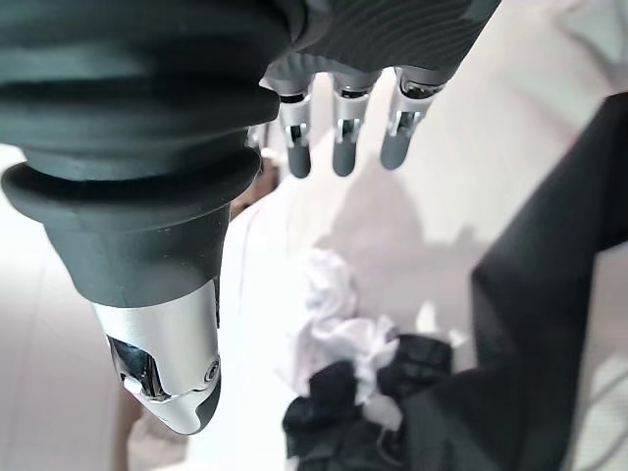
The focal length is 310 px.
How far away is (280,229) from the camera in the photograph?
0.659m

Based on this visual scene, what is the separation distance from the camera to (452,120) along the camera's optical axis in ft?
1.163

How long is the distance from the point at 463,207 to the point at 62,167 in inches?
13.55

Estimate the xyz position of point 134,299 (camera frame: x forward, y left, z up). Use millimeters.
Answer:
(67, 36, -11)

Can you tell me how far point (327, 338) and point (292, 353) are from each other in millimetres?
61

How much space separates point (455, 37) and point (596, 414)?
31.1 cm

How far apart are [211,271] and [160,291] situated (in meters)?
0.012

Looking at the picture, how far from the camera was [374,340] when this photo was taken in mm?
369

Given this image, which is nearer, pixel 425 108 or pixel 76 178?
pixel 76 178

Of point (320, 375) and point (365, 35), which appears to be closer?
point (365, 35)

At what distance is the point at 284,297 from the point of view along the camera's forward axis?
0.489 meters

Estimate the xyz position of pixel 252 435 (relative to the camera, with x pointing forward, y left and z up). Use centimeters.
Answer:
(63.1, 9.9, -37.7)

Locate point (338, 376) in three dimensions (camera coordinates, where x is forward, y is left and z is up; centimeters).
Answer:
(39.4, -4.7, -16.0)

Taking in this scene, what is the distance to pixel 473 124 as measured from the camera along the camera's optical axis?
1.114 feet

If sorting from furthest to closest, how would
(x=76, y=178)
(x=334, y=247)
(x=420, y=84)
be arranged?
(x=334, y=247) > (x=420, y=84) > (x=76, y=178)

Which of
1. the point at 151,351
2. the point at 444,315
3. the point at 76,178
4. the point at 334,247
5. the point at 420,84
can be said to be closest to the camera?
the point at 76,178

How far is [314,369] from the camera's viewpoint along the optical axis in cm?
42.2

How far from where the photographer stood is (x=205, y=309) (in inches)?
3.11

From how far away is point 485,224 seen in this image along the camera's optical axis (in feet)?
1.005

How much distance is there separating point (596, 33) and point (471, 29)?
0.428 m

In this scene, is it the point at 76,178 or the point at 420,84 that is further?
the point at 420,84

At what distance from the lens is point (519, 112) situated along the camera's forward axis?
1.070 ft

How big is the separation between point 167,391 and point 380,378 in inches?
12.36
